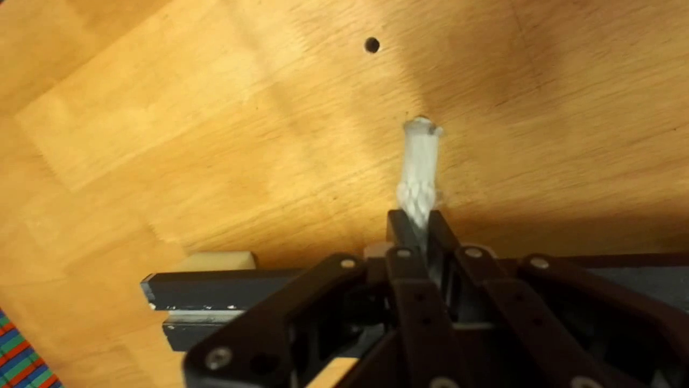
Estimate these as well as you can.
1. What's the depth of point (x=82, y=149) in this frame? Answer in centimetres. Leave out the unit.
33.4
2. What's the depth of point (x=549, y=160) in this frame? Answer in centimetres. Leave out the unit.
24.2
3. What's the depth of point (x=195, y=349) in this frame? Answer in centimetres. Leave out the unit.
8.7
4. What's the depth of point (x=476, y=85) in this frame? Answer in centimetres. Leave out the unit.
23.7
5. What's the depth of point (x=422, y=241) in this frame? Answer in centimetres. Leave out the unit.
15.9
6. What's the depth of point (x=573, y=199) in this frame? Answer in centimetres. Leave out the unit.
24.8
